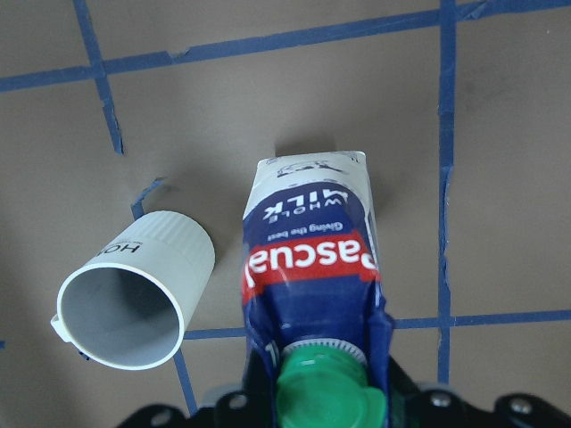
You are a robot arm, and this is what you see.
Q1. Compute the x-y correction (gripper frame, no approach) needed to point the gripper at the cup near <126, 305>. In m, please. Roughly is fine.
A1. 0.14 m to the left and 0.03 m down

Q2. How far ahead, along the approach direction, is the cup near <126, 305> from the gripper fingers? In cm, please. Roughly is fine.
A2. 16 cm

